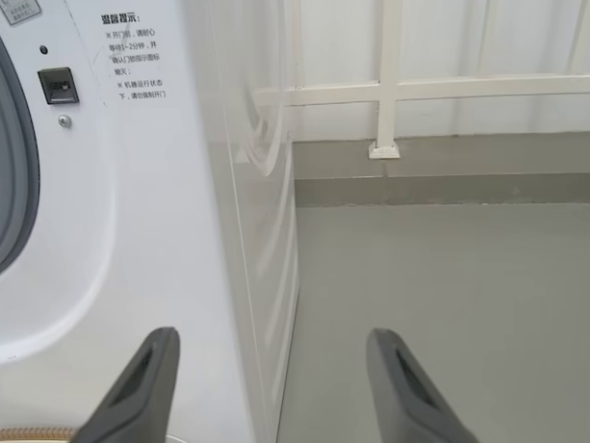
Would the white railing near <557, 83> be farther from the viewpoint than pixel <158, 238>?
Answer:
yes
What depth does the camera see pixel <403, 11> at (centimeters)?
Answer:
122.5 centimeters
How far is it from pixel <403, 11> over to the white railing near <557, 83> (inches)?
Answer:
15.5 inches
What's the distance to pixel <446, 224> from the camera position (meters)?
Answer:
1.109 meters
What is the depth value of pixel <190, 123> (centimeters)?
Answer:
30.2 centimeters
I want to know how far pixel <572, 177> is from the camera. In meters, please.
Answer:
1.141 meters
